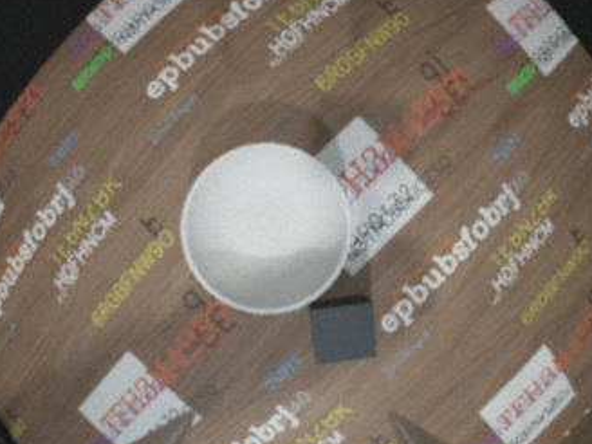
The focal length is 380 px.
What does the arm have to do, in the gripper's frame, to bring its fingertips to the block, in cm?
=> right 3.8 cm, up 0.0 cm and forward 13.0 cm
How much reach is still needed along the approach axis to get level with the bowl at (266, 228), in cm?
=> 15.7 cm
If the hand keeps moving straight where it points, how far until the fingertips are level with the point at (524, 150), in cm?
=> 16.4 cm
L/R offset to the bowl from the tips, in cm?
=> left 2.1 cm
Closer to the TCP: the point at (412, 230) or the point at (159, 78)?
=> the point at (412, 230)
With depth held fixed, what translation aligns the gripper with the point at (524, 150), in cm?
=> right 21.1 cm and up 15.2 cm
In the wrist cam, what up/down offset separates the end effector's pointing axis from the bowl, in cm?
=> up 7.4 cm
